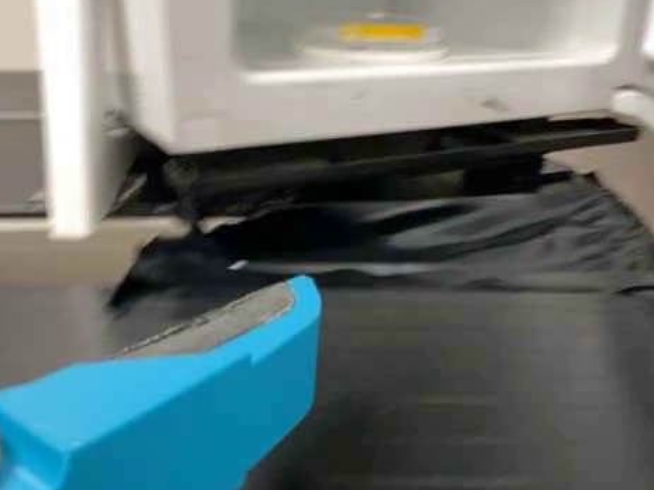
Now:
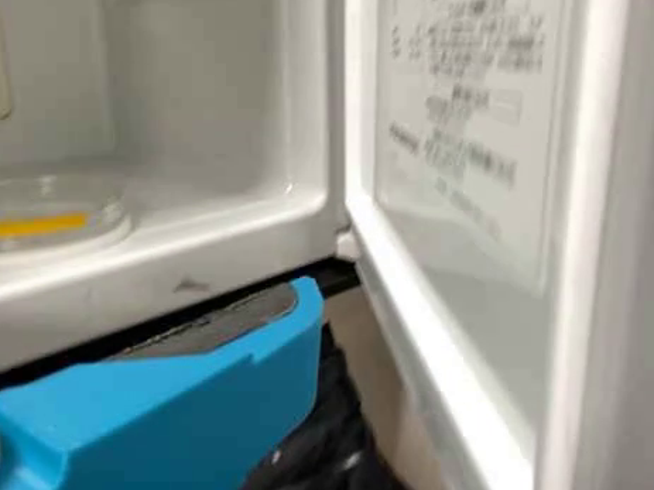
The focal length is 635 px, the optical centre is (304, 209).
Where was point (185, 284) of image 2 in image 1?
[490, 102]
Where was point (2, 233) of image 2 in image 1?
[364, 34]
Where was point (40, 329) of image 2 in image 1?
[389, 108]
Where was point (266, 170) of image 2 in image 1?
[550, 29]
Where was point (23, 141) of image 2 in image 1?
[318, 4]
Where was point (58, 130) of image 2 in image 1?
out of view
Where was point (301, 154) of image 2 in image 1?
[593, 11]
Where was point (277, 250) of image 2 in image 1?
[563, 91]
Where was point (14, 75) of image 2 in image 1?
out of view
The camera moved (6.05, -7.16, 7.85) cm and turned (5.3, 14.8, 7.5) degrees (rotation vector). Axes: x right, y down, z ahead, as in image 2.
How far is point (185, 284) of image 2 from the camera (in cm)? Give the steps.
Same point in image 1: (490, 102)
Lens distortion: small
Without the rotation = (490, 102) rotated by (-5.3, -14.8, -7.5) degrees = (309, 153)
Disparity in y = 153 - 284 = -131 px
Pixels from centre = 153 - 209 = -56 px
Depth = (focal length * move down - pixels from centre * move ahead) / disparity = (635 * (-7.16) - (-56) * 7.85) / (-131) = (-4546.6 - (-439.6)) / (-131) = -4107 / (-131) = 31.4 cm
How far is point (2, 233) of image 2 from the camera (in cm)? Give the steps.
Same point in image 1: (364, 34)
Lens distortion: small
Without the rotation = (364, 34) rotated by (-5.3, -14.8, -7.5) degrees = (180, 99)
Disparity in x = 180 - 2 = 178 px
Pixels from centre = 180 - 304 = -124 px
Depth = (focal length * move right - pixels from centre * move ahead) / disparity = (635 * 6.05 - (-124) * 7.85) / 178 = (3841.75 - (-973.4)) / 178 = 4815.15 / 178 = 27.1 cm
